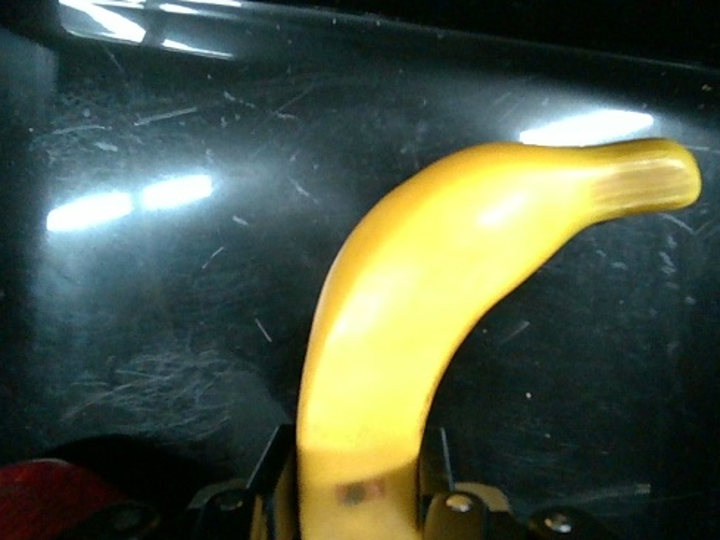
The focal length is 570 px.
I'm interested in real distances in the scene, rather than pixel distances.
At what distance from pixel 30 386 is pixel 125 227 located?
0.198 ft

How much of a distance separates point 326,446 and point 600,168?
8.9 centimetres

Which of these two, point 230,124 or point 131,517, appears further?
point 230,124

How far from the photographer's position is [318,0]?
0.156 m

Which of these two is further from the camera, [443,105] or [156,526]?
[443,105]

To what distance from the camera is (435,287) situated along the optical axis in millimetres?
128

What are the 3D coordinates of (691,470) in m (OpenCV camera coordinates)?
(0.100, 0.061, 0.166)

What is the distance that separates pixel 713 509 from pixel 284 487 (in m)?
0.130

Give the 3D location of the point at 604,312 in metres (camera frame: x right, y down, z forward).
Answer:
(0.071, 0.012, 0.162)

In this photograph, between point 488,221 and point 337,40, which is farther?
point 337,40

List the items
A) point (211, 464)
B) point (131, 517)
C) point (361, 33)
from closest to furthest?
point (131, 517), point (361, 33), point (211, 464)

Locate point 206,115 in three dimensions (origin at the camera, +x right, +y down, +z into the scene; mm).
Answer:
(-44, -45, 167)

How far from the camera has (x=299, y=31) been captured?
0.161 metres

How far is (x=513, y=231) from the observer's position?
0.413 ft

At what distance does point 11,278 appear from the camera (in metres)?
0.180

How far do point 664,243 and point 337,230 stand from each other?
0.309 feet

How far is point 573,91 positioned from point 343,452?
114 millimetres

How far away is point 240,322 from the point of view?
174mm

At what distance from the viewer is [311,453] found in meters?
0.133

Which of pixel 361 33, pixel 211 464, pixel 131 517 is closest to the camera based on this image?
pixel 131 517

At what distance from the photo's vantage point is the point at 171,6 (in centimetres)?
16.4

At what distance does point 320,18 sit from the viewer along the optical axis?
0.526 feet

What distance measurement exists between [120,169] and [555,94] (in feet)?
0.420
